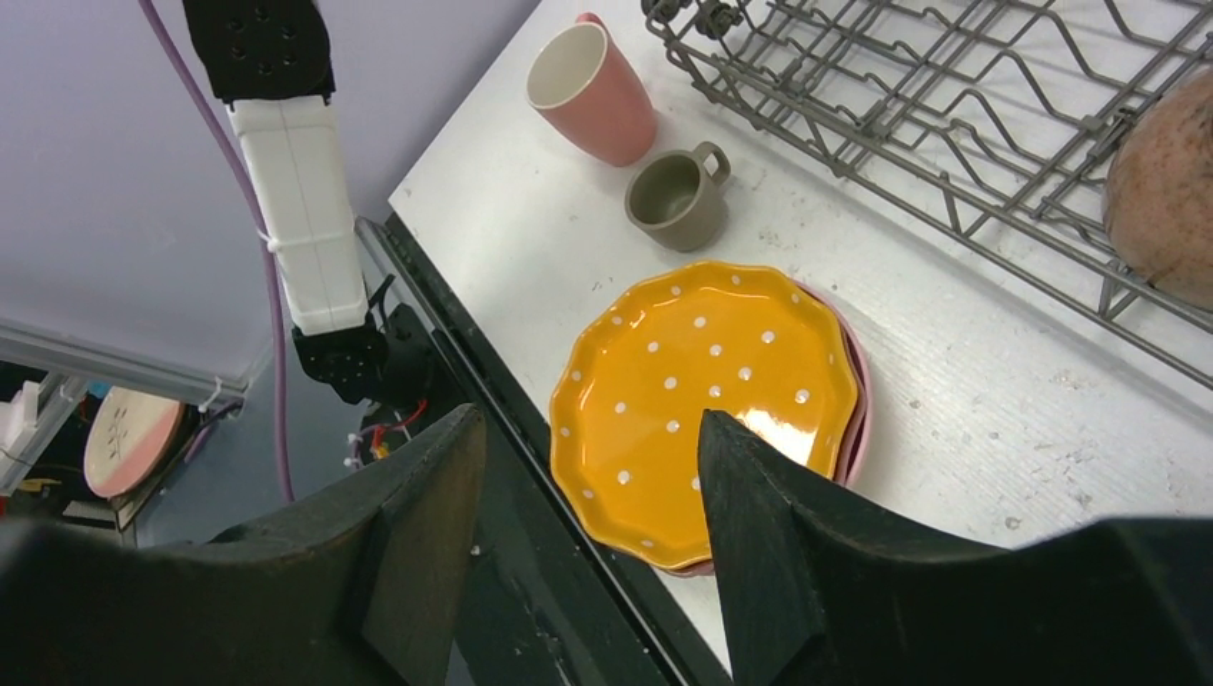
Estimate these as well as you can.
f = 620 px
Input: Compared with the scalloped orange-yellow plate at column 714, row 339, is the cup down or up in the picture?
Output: up
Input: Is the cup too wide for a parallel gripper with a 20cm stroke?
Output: no
